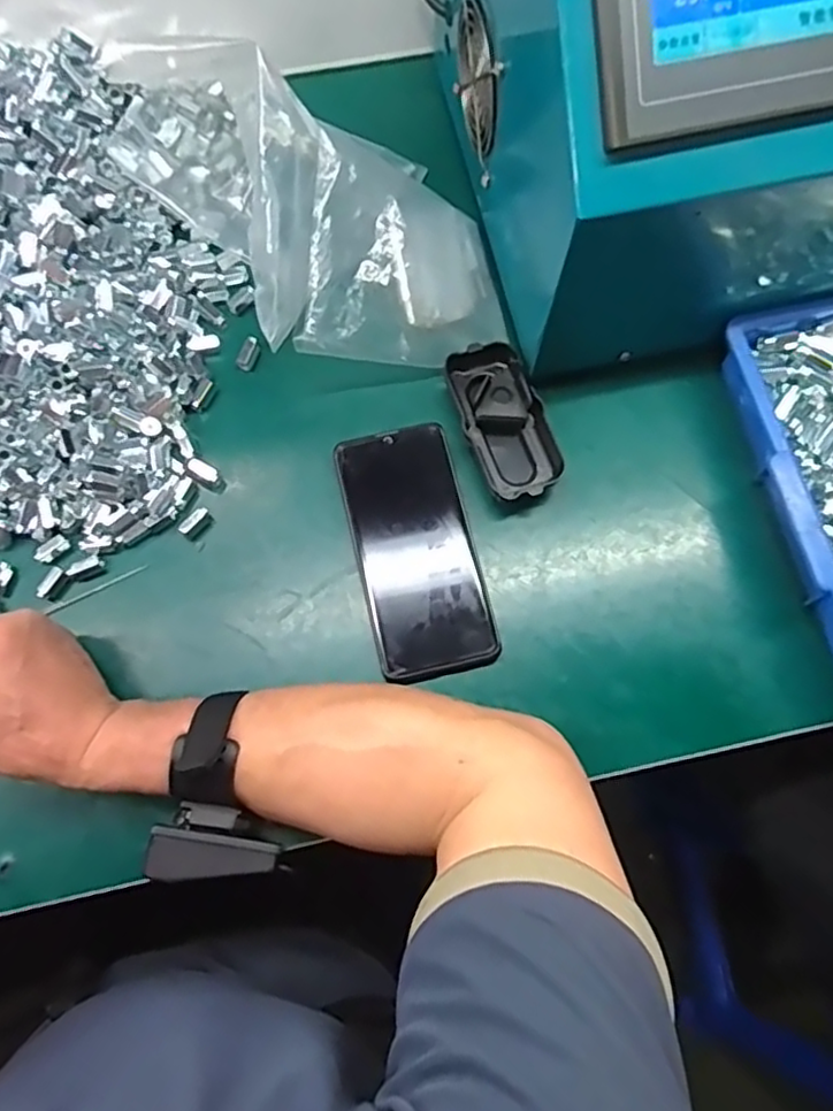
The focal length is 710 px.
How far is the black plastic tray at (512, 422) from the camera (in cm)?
48.5
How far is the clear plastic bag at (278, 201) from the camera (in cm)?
48.3
